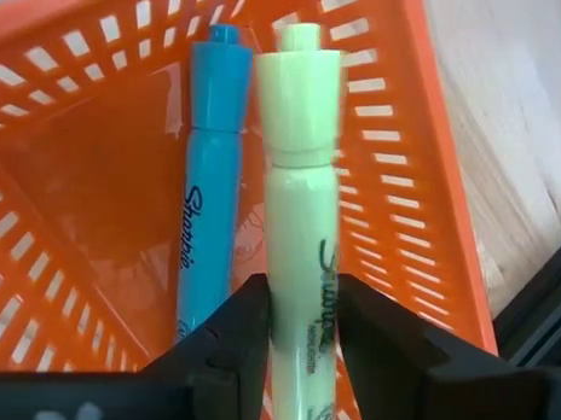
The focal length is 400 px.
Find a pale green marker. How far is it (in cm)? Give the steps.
Pixel: (301, 206)
Opposite edges: (265, 228), (337, 228)
Size in the image = 337 - 265 = 72 px
Actual size ~ 1.7 cm
Depth = focal length * actual size / size in the image = 400 * 1.7 / 72 = 9.4 cm
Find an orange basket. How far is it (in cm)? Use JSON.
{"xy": [45, 157], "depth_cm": 11.4}
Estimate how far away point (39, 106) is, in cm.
10.3
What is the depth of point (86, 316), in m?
0.126
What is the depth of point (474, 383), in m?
0.047
